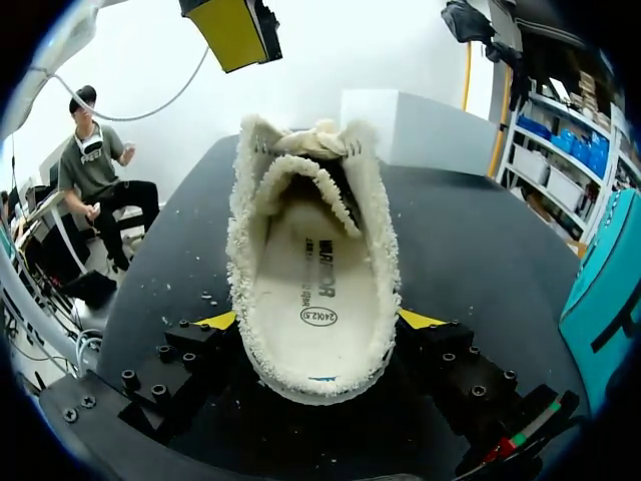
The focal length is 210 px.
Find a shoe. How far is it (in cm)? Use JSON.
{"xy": [312, 250], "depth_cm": 13.4}
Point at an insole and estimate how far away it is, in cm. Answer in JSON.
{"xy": [316, 305], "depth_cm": 10.2}
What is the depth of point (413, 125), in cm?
31.5
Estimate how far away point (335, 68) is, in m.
1.112
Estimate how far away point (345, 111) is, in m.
0.568
